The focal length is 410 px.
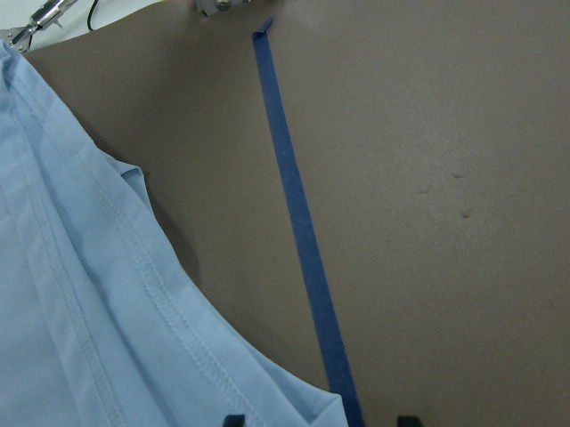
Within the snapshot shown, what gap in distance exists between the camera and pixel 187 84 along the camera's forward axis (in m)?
0.263

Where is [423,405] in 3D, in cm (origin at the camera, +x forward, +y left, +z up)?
(15.8, -5.3, -7.4)

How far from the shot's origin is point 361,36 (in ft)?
0.833

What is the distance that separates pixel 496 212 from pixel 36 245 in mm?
236

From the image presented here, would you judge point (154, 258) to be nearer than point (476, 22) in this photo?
Yes

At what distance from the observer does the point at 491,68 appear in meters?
0.226

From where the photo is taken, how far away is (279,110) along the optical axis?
240mm

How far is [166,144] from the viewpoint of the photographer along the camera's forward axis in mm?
244

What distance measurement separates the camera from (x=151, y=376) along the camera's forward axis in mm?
181

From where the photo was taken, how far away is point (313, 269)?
0.192 metres

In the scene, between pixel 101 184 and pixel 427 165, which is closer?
pixel 427 165

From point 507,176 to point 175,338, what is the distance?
172mm

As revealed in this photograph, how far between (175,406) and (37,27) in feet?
1.588

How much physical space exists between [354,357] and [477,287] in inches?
2.37

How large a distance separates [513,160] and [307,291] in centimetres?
11.7

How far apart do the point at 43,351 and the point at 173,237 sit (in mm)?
81

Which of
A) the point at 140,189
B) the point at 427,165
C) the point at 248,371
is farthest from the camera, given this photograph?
the point at 140,189

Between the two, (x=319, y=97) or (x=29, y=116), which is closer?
(x=319, y=97)

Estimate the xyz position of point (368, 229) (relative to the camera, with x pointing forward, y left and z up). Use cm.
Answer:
(19.6, -3.9, -0.8)

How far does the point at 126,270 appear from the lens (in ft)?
0.680

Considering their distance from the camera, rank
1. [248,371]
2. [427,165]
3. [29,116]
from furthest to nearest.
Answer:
[29,116] > [427,165] > [248,371]

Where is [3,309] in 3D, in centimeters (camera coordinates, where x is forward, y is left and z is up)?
(21.2, 14.6, -5.0)

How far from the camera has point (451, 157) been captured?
205mm
